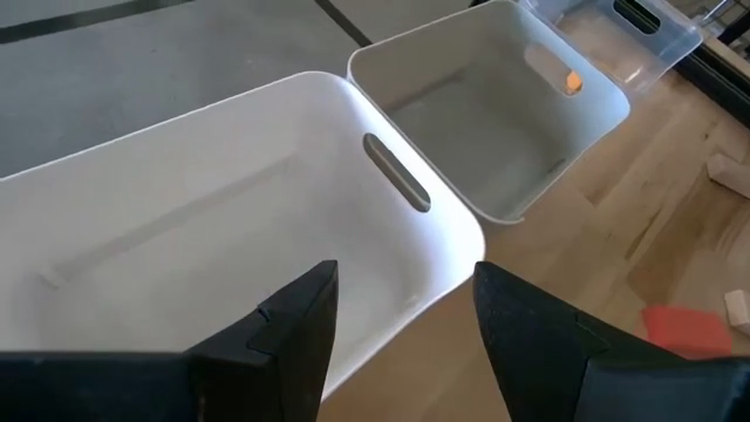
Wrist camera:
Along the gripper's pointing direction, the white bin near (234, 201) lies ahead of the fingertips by 13.2 cm.
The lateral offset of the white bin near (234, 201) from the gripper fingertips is 10.1 cm left.
